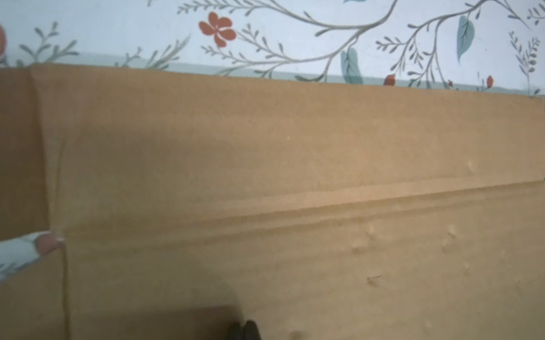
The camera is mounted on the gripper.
Q1. Pixel x=440, y=80 is how far from the camera?
A) 0.11 metres
B) 0.43 metres
C) 0.17 metres
D) 0.27 metres
A1. C

Q2. How far away from the viewer does pixel x=404, y=270 sit?
A) 0.07 metres
B) 0.14 metres
A2. B

Q3. Which is farther from the spot the photo was taken from, pixel x=479, y=224 or pixel x=17, y=269?
A) pixel x=17, y=269
B) pixel x=479, y=224
A3. B

Q4. How far does pixel x=2, y=7 sit from pixel x=119, y=153?
A) 0.06 metres
B) 0.03 metres
C) 0.10 metres
D) 0.16 metres
A4. A

Q5. Compute the depth of pixel x=119, y=153 in camera coordinates.
A) 0.09 metres
B) 0.04 metres
C) 0.19 metres
A5. A

